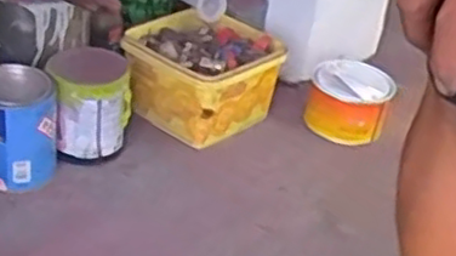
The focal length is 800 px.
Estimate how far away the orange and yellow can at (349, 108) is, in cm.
123.7
